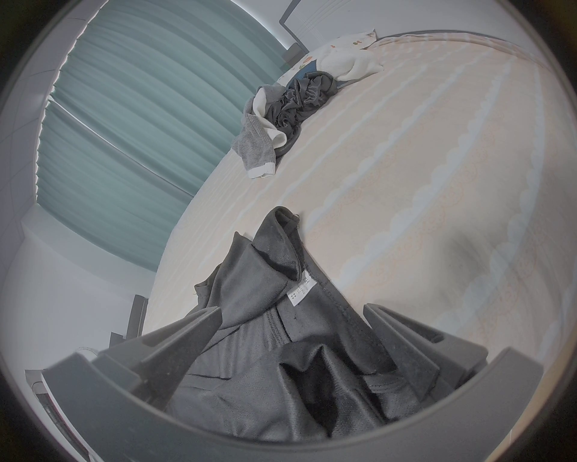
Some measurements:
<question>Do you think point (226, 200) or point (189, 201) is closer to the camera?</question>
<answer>point (226, 200)</answer>
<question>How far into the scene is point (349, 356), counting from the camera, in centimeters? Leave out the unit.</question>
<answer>8.6</answer>
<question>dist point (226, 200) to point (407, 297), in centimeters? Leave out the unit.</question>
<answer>45.4</answer>
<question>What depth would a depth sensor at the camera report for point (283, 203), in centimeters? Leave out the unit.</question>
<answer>23.1</answer>
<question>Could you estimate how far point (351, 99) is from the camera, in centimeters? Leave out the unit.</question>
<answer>25.1</answer>
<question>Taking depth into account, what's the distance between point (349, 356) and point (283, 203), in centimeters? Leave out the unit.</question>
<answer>19.9</answer>
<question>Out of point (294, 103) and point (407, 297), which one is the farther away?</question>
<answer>point (294, 103)</answer>
